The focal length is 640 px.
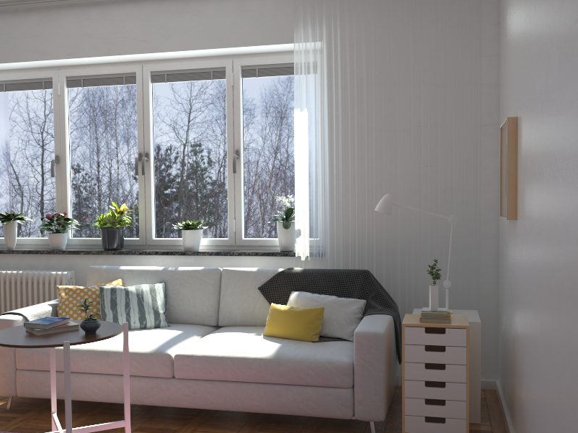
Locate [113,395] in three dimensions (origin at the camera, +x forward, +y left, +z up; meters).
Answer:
(3.78, 1.04, -1.06)

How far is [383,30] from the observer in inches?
174

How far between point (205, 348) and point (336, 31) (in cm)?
234

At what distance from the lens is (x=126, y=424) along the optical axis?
3.28 metres

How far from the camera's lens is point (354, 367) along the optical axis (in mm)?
3446

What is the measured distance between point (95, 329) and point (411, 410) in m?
1.69

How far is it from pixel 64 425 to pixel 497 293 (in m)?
2.89

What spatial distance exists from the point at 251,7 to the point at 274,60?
0.42m

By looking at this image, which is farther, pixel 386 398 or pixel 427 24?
pixel 427 24

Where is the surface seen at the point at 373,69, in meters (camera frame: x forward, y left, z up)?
(4.43, -0.58, 1.02)

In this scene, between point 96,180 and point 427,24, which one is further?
point 96,180

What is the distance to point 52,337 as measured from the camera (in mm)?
2990

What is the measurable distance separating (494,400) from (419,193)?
57.0 inches

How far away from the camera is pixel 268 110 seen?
496cm

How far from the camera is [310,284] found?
426cm

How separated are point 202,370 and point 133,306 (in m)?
0.88

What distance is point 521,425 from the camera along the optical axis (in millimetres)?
3017

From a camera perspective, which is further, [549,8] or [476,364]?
[476,364]

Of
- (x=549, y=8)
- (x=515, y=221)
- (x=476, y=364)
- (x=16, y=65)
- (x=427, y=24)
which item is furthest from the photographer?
(x=16, y=65)

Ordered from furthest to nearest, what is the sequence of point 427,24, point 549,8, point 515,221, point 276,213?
point 276,213 → point 427,24 → point 515,221 → point 549,8

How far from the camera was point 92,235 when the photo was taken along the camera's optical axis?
17.5 feet

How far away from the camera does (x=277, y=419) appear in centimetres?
379

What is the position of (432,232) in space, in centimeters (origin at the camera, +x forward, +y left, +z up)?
(437, -99, -11)
